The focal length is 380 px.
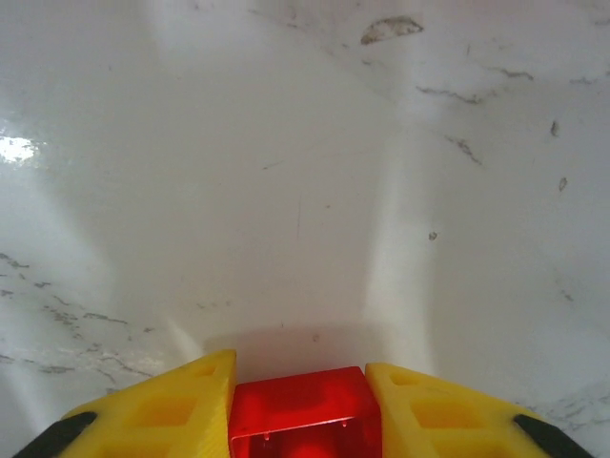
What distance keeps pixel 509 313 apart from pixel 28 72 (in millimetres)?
130

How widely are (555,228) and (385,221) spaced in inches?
1.85

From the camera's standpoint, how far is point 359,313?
97mm

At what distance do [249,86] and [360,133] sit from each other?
0.03m

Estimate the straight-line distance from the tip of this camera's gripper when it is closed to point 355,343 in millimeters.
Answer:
15

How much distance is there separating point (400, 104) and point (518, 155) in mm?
34

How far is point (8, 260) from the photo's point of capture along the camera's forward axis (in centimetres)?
8.6

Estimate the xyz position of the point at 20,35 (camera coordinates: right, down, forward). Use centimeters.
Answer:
(-6.0, -4.1, 7.8)

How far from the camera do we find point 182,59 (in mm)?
82

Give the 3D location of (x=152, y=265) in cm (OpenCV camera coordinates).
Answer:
(-3.6, 0.8, 9.0)

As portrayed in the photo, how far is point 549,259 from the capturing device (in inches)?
3.96

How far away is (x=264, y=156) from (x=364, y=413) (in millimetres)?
60

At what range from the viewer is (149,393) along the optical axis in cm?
7.1

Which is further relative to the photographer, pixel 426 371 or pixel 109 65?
pixel 426 371

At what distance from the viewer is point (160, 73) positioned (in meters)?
0.08

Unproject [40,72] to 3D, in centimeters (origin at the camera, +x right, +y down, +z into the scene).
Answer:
(-5.7, -3.4, 8.0)

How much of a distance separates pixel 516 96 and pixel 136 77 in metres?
0.09

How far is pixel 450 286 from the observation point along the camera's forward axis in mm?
99

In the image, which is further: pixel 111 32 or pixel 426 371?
pixel 426 371

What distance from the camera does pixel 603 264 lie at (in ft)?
0.34

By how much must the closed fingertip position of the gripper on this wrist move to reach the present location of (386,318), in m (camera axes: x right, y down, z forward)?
(0.021, -0.013, 0.005)

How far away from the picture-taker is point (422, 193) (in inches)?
3.68

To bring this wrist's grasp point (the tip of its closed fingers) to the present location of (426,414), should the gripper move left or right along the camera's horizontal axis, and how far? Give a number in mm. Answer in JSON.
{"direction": "right", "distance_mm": 23}
